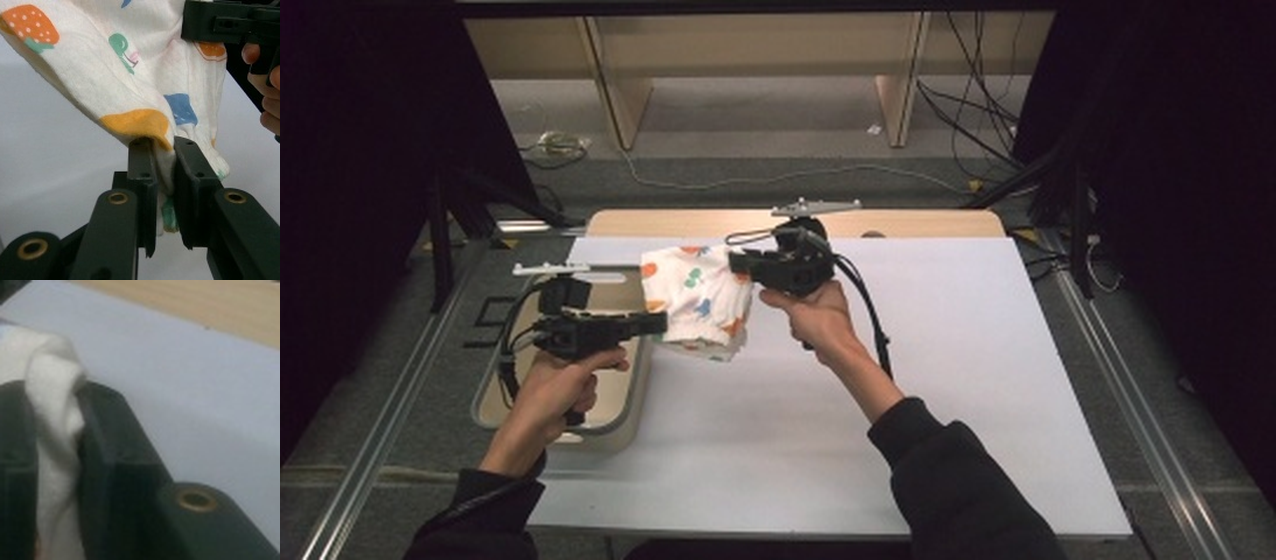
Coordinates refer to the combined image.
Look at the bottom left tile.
How much distance lies between point 55,551 and point 228,313, point to point (cm)? 39.3
How much distance lies between point 165,363 and point 169,449, point to point (cm)? 8.4
How much distance lies between point 251,490 and point 267,420, point to point (cm)? 5.5
